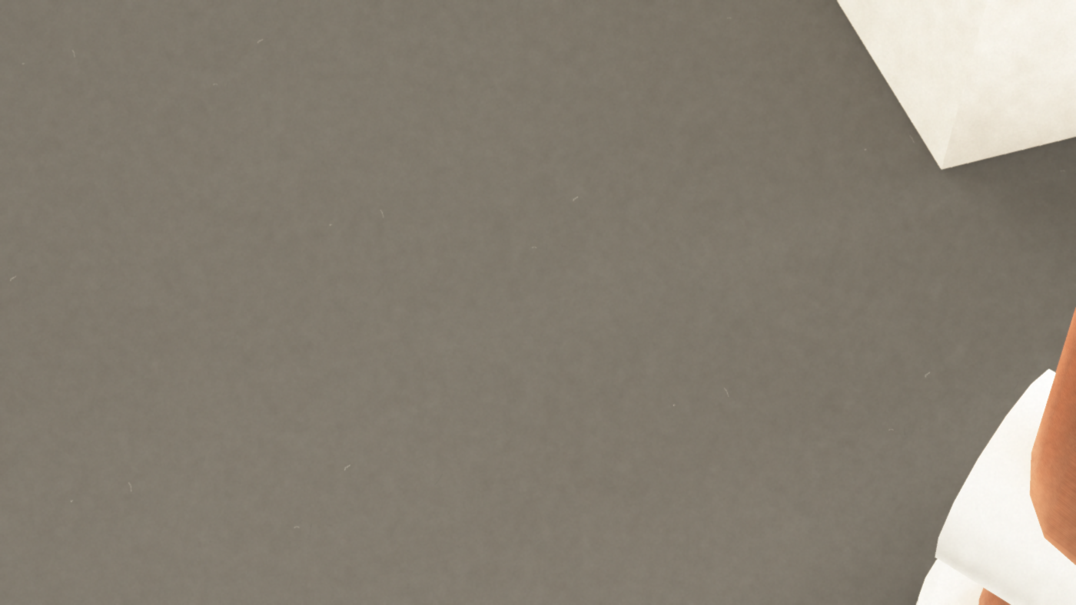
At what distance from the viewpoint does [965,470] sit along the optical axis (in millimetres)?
800

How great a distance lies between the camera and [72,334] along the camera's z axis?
822 mm

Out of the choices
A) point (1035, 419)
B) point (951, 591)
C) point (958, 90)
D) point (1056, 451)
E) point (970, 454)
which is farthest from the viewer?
point (958, 90)

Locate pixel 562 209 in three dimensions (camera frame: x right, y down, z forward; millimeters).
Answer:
(10, -37, 871)

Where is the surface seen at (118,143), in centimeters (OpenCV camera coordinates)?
(-16.8, -6.4, 88.3)

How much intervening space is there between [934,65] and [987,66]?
0.03m

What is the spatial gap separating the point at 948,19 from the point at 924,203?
0.247 ft

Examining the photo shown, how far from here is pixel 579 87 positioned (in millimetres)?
913

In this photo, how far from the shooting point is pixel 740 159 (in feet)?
2.92

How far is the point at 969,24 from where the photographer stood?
837 mm

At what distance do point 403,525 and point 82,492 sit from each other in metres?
0.11

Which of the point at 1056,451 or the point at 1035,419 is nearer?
the point at 1056,451

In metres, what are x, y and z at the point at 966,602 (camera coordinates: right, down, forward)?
(0.141, 0.099, 0.724)

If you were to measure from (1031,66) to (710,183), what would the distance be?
133mm

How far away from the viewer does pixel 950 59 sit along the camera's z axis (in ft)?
2.82

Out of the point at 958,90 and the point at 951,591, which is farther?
the point at 958,90

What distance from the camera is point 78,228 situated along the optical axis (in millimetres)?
854

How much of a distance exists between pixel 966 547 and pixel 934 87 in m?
0.27

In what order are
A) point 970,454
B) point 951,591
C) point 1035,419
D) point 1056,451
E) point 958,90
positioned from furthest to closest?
point 958,90 → point 970,454 → point 951,591 → point 1035,419 → point 1056,451

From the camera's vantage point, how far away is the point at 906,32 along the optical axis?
0.89 m

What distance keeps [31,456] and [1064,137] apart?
0.43 metres

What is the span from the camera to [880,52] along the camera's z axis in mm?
922

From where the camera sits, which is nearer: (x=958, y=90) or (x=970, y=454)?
(x=970, y=454)
